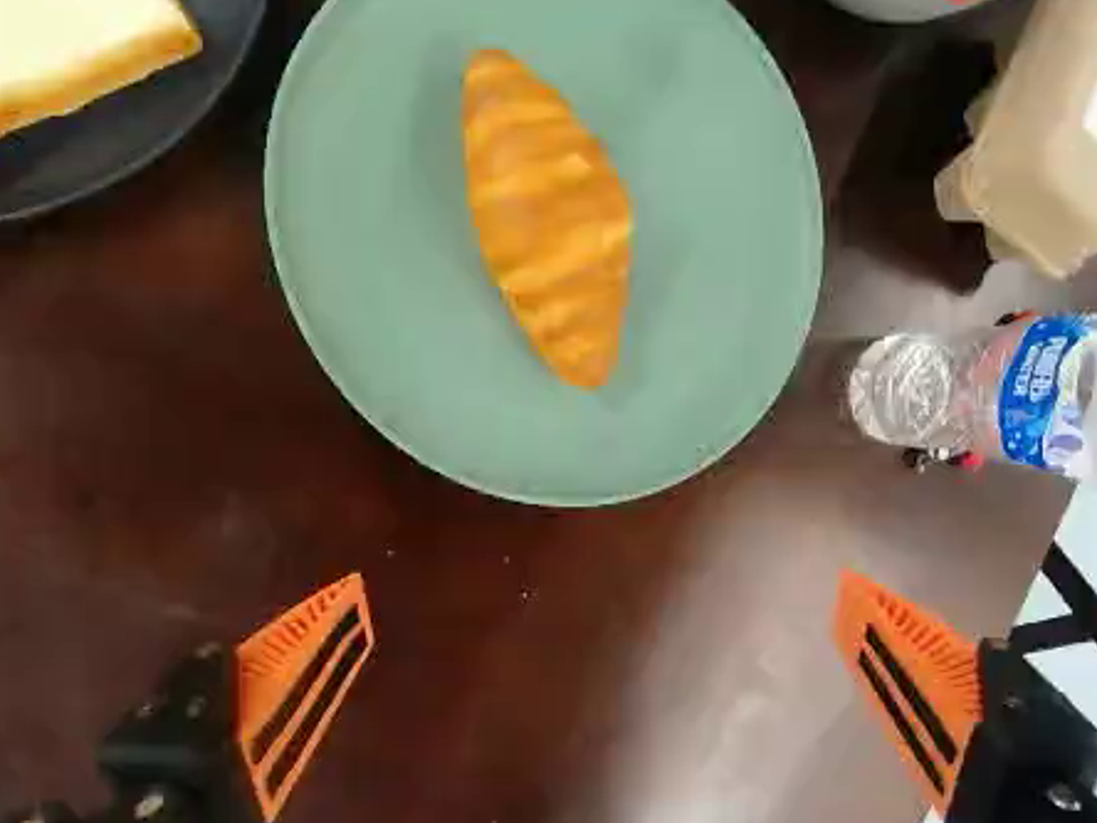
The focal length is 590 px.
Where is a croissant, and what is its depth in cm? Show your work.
Location: (549, 223)
Opposite edges: (512, 57), (594, 385)
Span in the image = √((594 - 512)² + (385 - 57)²) = 338 px
Actual span ≈ 13.7 cm
Depth = focal length · actual span / span in the image = 590 · 13.7 / 338 = 23.9 cm
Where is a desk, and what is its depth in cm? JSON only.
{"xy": [529, 816], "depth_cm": 30.6}
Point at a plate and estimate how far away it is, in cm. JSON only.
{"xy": [352, 297], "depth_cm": 25.0}
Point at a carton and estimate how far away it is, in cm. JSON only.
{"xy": [1073, 112], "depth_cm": 28.5}
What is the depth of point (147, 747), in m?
0.103
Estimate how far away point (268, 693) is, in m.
0.128
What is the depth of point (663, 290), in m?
0.295
